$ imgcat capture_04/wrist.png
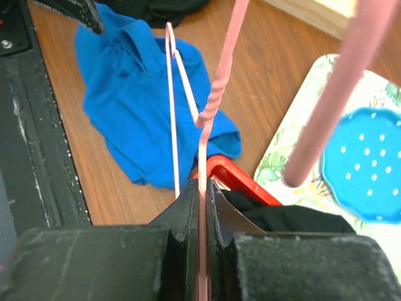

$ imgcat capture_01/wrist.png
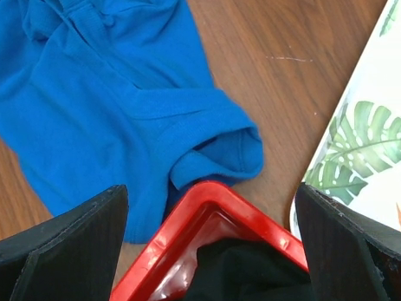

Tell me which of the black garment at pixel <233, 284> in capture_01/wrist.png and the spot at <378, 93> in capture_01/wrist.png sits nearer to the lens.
The black garment at pixel <233, 284> in capture_01/wrist.png
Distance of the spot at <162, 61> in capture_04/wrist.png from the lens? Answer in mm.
415 millimeters
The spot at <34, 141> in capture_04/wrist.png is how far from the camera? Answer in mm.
410 millimeters
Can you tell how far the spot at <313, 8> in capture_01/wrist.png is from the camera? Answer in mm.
331 millimeters
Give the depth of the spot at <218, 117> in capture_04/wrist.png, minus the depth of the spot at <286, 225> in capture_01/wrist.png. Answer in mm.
86 millimeters
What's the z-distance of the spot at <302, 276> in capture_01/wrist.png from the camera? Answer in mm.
228 millimeters
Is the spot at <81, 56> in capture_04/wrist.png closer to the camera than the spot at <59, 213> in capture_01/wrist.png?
No
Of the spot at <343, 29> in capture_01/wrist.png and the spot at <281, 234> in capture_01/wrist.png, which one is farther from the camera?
The spot at <343, 29> in capture_01/wrist.png
